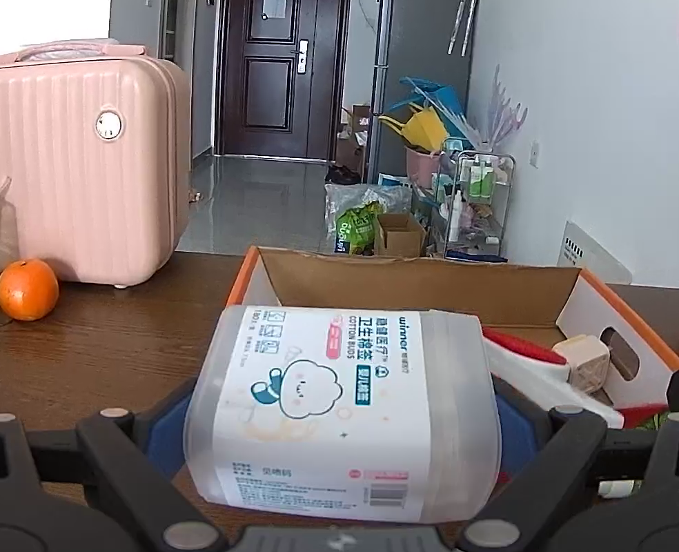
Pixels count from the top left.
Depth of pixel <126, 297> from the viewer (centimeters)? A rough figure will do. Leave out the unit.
50

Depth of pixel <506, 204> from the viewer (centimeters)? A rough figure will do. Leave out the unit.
202

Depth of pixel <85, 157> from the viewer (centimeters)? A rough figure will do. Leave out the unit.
44

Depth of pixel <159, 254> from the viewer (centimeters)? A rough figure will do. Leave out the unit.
50

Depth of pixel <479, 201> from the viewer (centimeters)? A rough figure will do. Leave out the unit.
195

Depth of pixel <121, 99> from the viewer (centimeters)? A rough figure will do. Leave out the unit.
42

